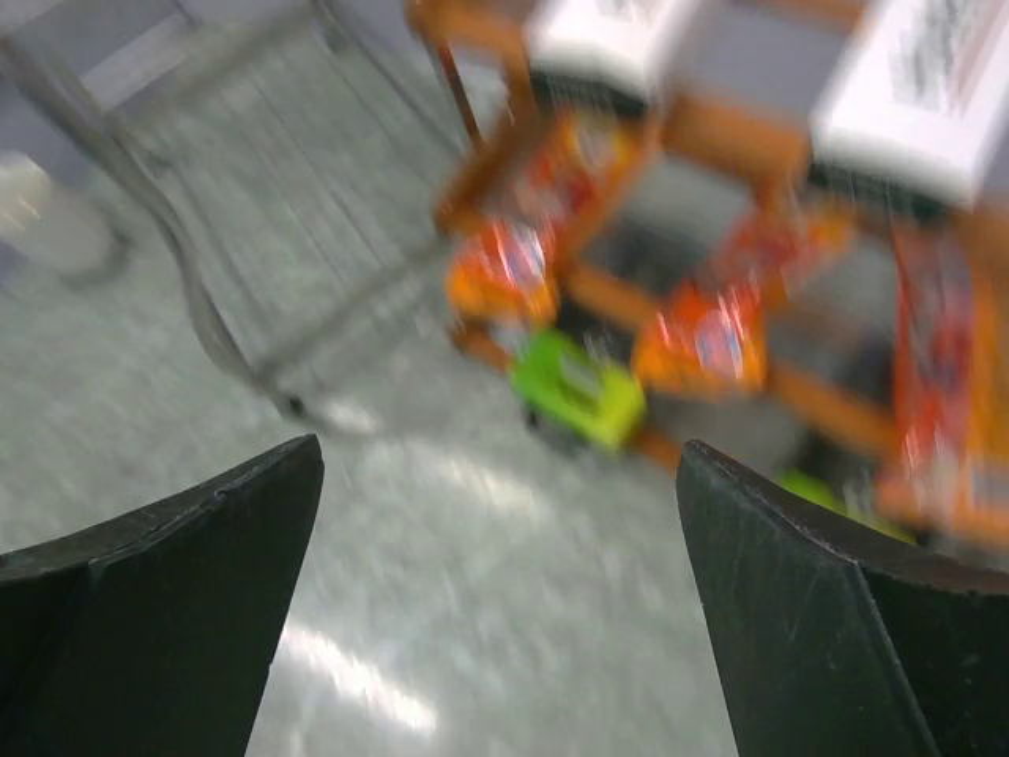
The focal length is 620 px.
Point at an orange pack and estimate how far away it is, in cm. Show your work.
Position in the image: (702, 347)
Edge pixels: (681, 393), (791, 210)
Size in the image = √((791 - 681)² + (393 - 210)²) = 214 px
Physical size ≈ 12.5 cm
Depth = focal length · physical size / size in the image = 620 · 12.5 / 214 = 36.2 cm
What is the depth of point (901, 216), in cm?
23.7
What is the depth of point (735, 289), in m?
0.345
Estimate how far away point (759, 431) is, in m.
0.502
